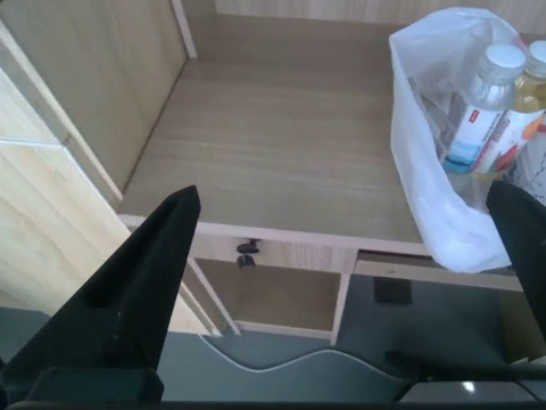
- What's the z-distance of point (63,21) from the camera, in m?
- It's 0.392m away.
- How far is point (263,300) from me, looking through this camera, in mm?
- I'd say 1011mm.
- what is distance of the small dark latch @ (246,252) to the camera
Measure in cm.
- Depth: 51.8cm.
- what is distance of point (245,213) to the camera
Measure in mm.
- Roughly 484mm.
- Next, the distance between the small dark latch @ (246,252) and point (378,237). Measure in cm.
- About 17.7cm apart.
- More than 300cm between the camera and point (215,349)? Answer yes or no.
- no
